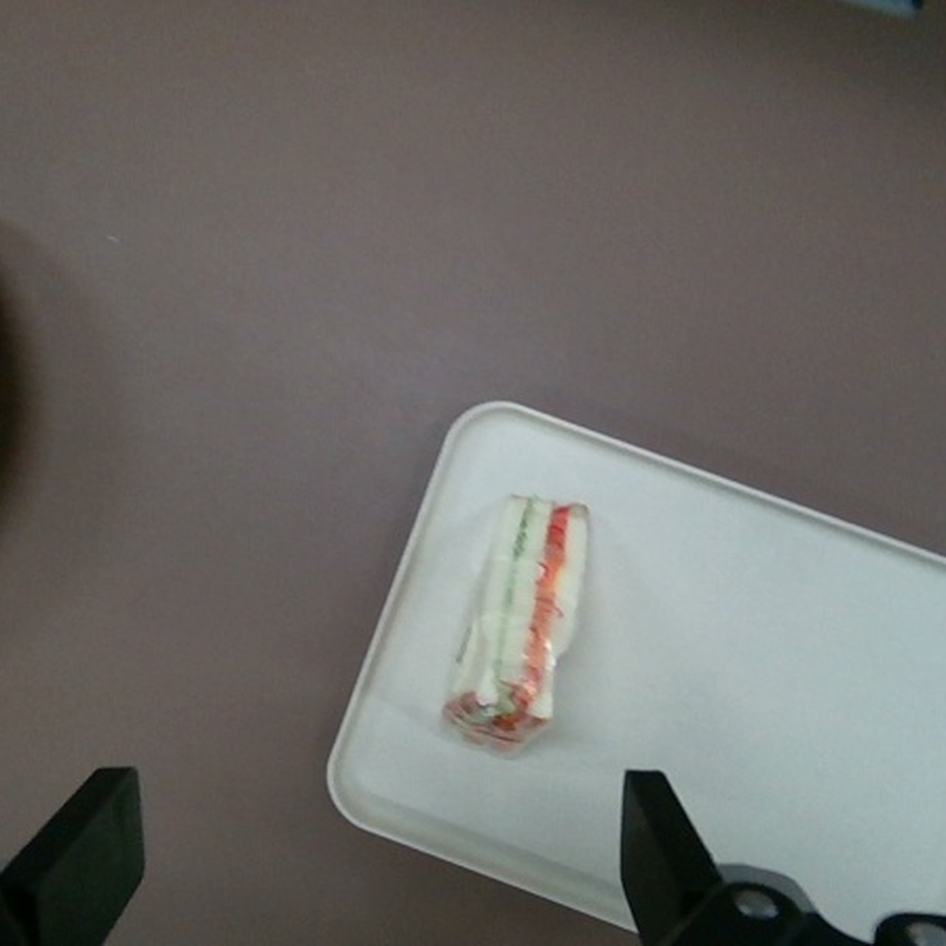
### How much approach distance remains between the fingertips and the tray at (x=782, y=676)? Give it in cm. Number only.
30.2

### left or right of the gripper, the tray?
right

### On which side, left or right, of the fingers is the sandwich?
right

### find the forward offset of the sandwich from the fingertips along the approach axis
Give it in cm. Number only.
25.6

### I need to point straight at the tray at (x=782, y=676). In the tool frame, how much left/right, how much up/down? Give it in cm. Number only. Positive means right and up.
[20.9, -9.2]

